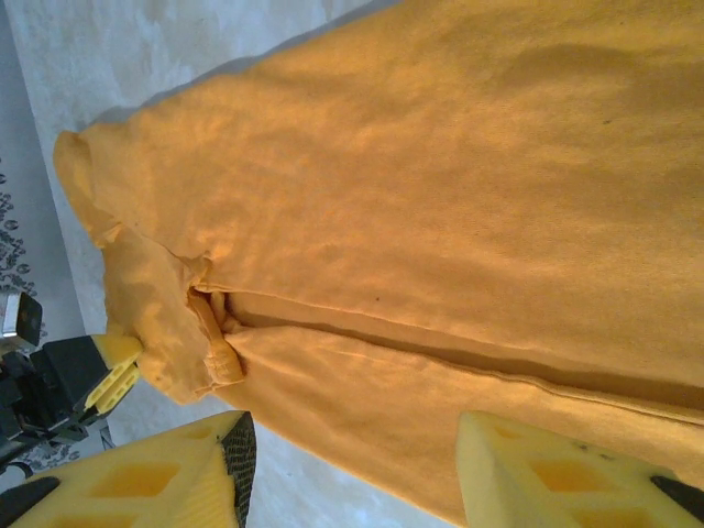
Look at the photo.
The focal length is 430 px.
Operator: Is the orange shirt at column 440, row 165 nearer than 30 centimeters to the camera or not? Answer in JSON.
Robot: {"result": true}
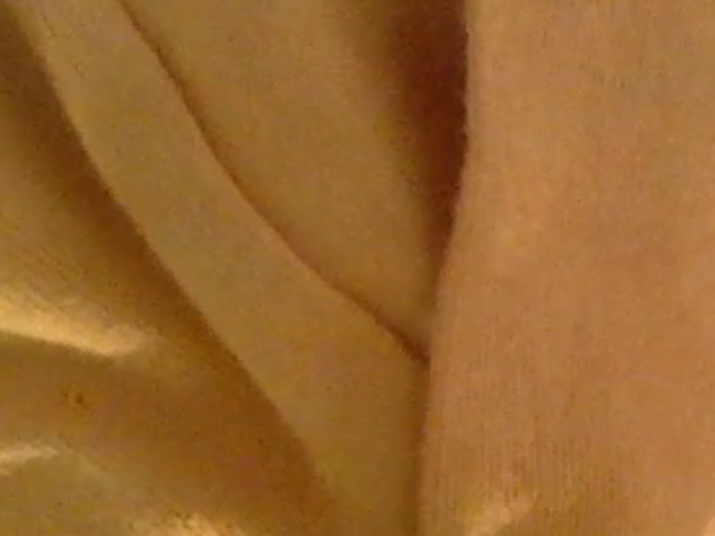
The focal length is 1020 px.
Operator: Is the surface at column 133, row 482 nearer than 20 centimeters to the camera or not? Answer in JSON.
Robot: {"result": true}
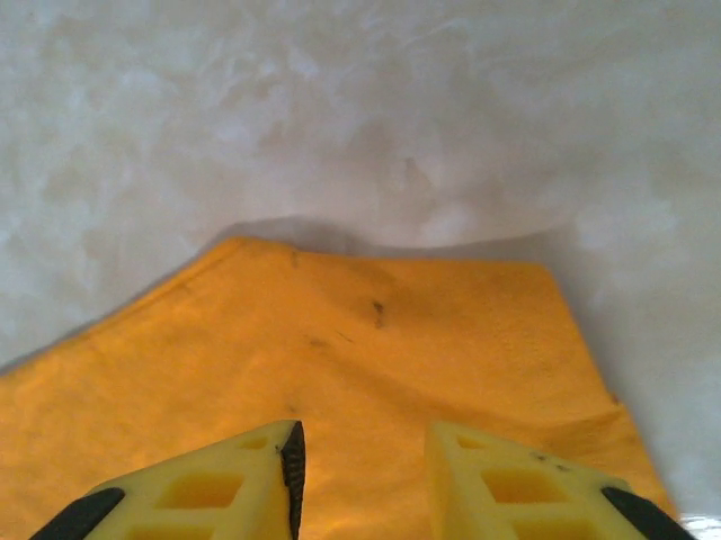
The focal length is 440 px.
Operator: Is the orange t-shirt at column 372, row 360 nearer than 8 centimeters to the camera or not? Answer in JSON.
Robot: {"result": false}
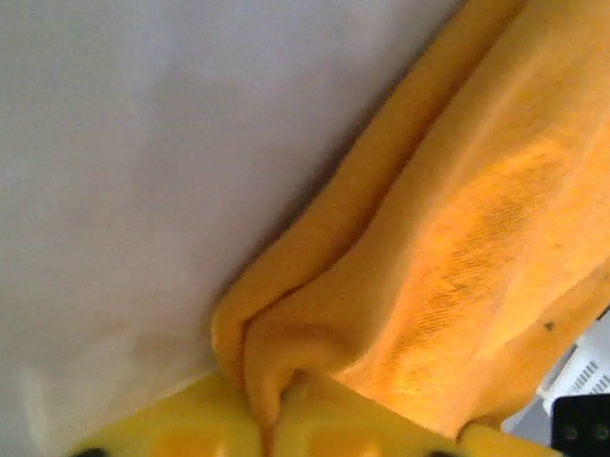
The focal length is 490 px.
Operator: Is the cloth at column 472, row 225 nearer than 22 centimeters to the camera or not? Answer in JSON.
Robot: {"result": true}
